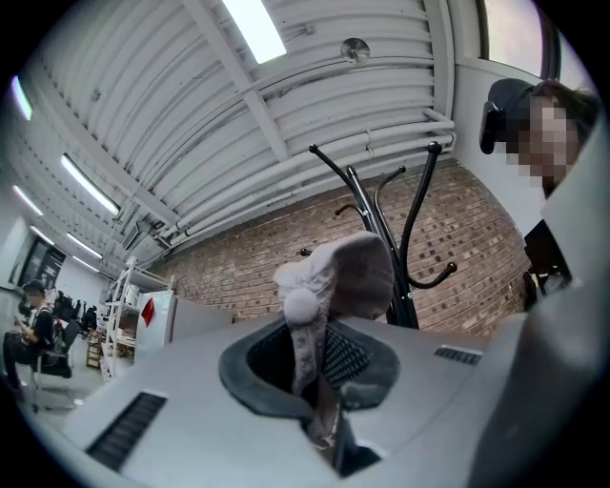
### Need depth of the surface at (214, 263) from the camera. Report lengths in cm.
152

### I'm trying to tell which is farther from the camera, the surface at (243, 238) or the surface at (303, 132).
surface at (243, 238)

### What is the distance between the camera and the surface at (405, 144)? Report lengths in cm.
104

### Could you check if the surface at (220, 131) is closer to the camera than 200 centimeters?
Yes

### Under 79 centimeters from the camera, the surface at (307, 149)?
No

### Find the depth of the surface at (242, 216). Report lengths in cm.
168

